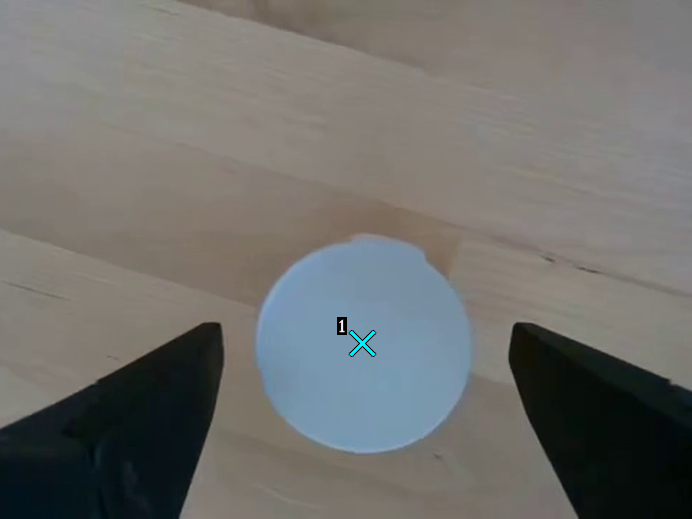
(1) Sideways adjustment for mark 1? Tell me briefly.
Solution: 4 millimeters left, roughly.
